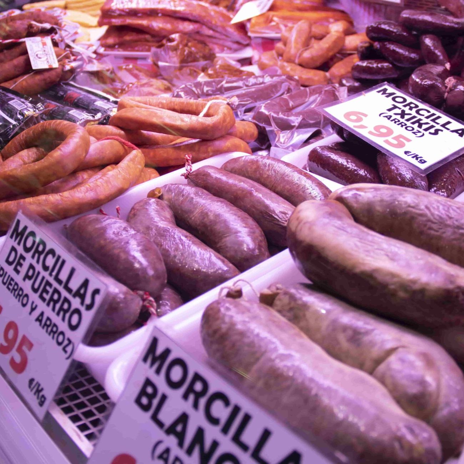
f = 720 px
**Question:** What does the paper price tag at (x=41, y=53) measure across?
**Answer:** 52 mm

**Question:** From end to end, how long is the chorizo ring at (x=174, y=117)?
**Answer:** 179 mm

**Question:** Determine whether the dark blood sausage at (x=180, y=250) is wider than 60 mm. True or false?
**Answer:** False

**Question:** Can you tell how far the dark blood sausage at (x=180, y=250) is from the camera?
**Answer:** 866 mm

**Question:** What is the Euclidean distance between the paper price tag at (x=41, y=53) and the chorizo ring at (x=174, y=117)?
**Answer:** 489 mm

